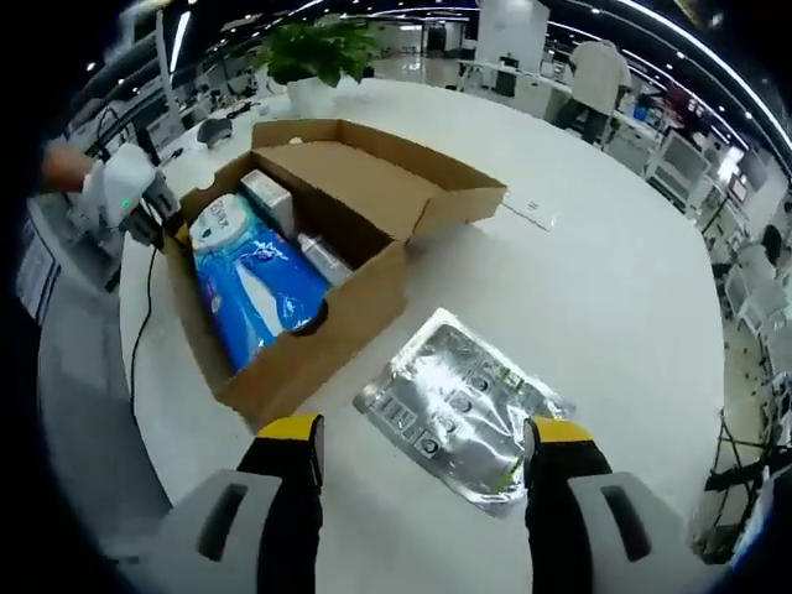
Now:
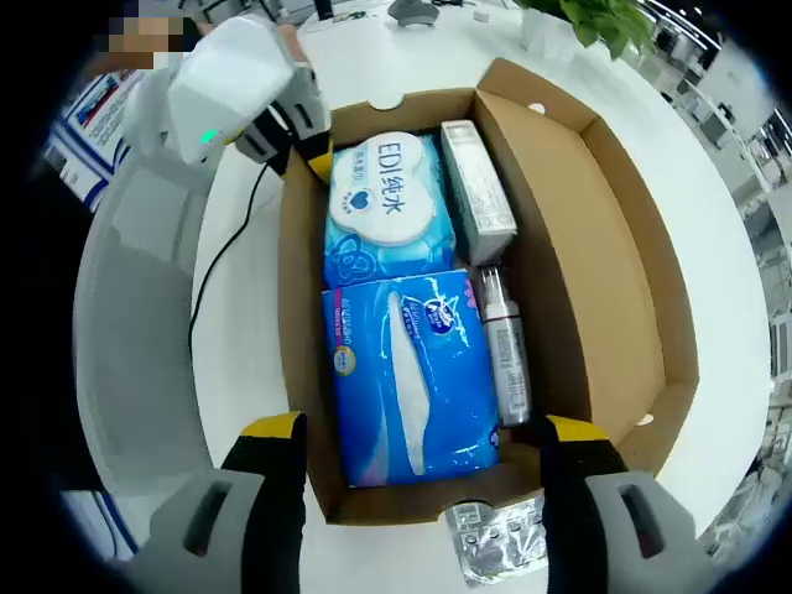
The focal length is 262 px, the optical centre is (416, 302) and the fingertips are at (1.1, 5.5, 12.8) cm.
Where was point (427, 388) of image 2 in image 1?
[269, 289]
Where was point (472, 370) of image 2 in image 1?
[295, 269]
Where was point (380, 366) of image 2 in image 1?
[237, 293]
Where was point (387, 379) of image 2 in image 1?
[243, 297]
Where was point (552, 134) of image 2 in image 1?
[312, 148]
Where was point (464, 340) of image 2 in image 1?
[284, 258]
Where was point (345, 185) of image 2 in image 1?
[198, 232]
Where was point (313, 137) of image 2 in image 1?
[173, 216]
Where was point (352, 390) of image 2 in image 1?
[224, 316]
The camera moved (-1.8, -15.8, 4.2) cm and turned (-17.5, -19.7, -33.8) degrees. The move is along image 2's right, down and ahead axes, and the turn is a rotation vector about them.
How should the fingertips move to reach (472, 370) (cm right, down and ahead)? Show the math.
In image 1: (295, 269)
Lens distortion: small
With the camera's turn undone = (295, 269) rotated by (17.5, 19.7, 33.8) degrees = (444, 151)
Disparity in y = 151 - 370 = -219 px
Pixels from centre = 151 - 302 = -151 px
Depth = (focal length * move down - pixels from centre * move ahead) / disparity = (262 * (-15.8) - (-151) * 4.2) / (-219) = (-4139.6 - (-634.2)) / (-219) = -3505.4 / (-219) = 16.0 cm
Right of the camera ≈ 3.5 cm
Down from the camera ≈ 4.3 cm
Offset = (right, down, depth) - fingertips = (3.5, 4.3, 16.0) - (1.1, 5.5, 12.8) = (2.4, -1.2, 3.2) cm
Would the fingertips close on that exact spot? no
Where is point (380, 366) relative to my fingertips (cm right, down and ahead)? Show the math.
In image 1: (237, 293)
Lens distortion: too large to triangulate
Estimated depth ≈ 14.5 cm
Right of the camera ≈ -2.0 cm
Down from the camera ≈ 3.7 cm
Offset = (right, down, depth) - fingertips = (-2.0, 3.7, 14.5) - (1.1, 5.5, 12.8) = (-3.1, -1.8, 1.7) cm
Would the fingertips close on that exact spot? no
